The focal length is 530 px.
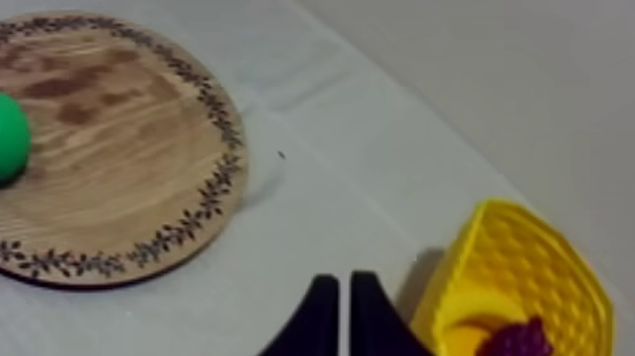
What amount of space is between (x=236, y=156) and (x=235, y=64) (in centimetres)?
14.1

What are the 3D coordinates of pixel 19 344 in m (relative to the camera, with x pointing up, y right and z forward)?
(-0.107, -0.196, 0.293)

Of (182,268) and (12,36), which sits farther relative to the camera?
(12,36)

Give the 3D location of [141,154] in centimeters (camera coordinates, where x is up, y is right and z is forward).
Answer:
(2.0, -14.9, 42.9)

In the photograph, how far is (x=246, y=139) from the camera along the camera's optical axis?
1.576ft

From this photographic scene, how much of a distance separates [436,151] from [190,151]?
11.96 inches

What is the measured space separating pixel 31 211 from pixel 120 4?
28.4 centimetres

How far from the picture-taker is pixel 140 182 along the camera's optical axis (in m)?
0.41

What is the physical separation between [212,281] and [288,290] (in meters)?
0.06

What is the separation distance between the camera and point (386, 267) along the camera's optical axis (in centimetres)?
47.3

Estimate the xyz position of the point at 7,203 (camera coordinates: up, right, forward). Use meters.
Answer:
(-0.019, -0.230, 0.342)

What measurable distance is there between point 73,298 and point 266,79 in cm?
32.1

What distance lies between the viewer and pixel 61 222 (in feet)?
1.17

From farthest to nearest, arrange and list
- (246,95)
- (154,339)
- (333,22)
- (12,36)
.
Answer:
(333,22)
(246,95)
(12,36)
(154,339)

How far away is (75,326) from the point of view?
0.32m

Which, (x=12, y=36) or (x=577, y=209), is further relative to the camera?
(x=577, y=209)

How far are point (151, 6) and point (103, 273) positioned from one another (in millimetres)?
340

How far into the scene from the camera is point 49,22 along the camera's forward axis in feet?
1.52

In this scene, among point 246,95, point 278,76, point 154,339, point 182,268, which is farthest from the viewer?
point 278,76

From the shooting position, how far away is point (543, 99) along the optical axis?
599 mm

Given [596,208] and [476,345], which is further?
[596,208]

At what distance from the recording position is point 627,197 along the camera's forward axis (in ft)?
1.92

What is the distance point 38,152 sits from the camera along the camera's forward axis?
0.38 m
